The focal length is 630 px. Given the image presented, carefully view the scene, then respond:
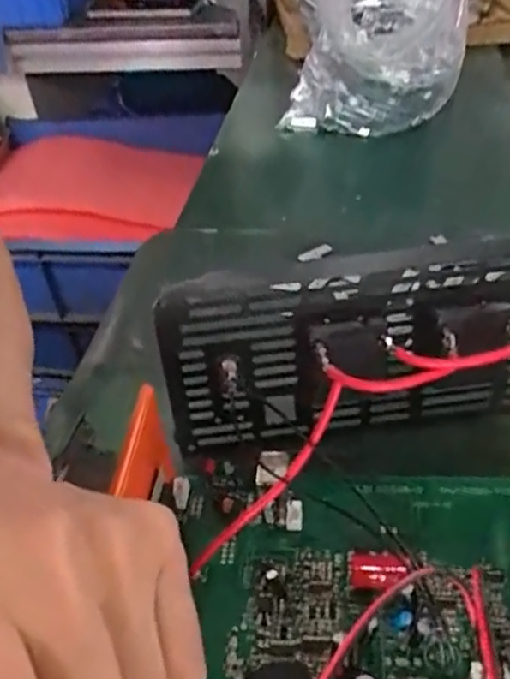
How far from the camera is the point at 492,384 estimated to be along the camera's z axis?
0.303 m

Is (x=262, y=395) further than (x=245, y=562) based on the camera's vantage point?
Yes

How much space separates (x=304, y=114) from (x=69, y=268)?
13.74 inches

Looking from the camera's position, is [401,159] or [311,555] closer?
[311,555]

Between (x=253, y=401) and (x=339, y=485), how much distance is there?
0.191 ft

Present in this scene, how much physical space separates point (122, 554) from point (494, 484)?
0.602ft

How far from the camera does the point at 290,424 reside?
309 mm

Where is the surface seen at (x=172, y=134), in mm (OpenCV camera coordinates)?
(-122, -299, 991)

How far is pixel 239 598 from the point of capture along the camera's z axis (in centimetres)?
23.2

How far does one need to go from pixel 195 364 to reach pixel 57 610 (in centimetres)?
17.8

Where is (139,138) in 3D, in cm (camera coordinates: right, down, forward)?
(-18.0, -30.7, 104.0)

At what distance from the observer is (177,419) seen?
30.1 cm

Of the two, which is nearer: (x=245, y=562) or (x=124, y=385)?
(x=245, y=562)

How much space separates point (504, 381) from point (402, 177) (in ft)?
1.064

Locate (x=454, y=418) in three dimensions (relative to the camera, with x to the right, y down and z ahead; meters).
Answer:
(0.102, 0.041, 0.320)

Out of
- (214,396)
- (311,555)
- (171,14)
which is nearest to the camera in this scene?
(311,555)

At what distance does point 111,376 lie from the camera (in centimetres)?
36.6

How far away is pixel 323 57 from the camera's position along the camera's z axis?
1.771 ft

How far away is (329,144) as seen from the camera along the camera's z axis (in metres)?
0.608

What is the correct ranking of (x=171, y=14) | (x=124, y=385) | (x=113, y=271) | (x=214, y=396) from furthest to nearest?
(x=171, y=14) > (x=113, y=271) > (x=124, y=385) > (x=214, y=396)

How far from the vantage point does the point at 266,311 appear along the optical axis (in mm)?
286

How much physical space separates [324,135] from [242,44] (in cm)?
28.1

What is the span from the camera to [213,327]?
287 mm
